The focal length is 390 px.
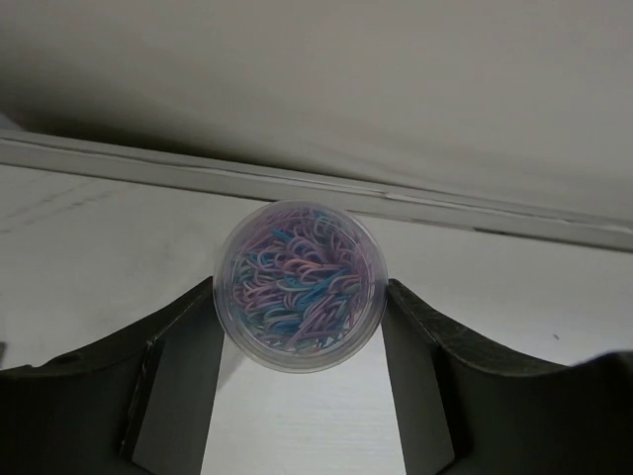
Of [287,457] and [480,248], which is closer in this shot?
[287,457]

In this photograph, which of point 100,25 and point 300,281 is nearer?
point 300,281

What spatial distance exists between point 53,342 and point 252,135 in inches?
10.56

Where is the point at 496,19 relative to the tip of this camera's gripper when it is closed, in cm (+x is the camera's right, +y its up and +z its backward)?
(10.9, 14.7, -7.5)

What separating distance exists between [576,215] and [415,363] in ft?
1.70

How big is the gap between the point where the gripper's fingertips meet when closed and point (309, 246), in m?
0.01

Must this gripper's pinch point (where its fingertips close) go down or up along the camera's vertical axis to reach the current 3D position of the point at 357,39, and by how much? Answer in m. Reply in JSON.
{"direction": "up", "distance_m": 0.151}

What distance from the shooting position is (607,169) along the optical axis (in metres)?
0.38

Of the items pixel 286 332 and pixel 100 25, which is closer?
pixel 286 332

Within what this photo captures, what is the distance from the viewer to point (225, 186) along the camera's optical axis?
0.42 meters

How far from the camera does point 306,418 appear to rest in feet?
1.18

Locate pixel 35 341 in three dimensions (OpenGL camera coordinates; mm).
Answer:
(-250, -87, -336)

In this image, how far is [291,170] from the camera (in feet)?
1.48

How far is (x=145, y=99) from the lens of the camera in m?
0.37

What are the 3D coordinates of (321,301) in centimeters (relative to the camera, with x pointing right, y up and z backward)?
(0.1, -2.2, -14.8)

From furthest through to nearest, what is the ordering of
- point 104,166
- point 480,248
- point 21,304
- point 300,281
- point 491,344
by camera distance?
point 480,248 → point 104,166 → point 21,304 → point 300,281 → point 491,344

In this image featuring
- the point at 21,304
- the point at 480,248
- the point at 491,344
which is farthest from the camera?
the point at 480,248

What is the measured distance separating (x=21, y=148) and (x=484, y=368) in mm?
489

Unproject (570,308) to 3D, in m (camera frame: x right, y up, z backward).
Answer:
(0.296, -0.077, -0.452)

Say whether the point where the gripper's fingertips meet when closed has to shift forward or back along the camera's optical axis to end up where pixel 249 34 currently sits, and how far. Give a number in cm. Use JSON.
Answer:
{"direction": "forward", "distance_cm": 11.5}

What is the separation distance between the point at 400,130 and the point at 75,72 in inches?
11.81

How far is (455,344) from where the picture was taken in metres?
0.08

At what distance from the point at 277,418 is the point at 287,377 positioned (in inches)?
1.44

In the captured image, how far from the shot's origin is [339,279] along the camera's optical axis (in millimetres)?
151

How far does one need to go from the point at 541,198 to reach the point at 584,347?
0.591 ft

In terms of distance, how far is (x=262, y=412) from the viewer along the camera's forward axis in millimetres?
355

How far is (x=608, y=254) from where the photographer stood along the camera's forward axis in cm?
48.7
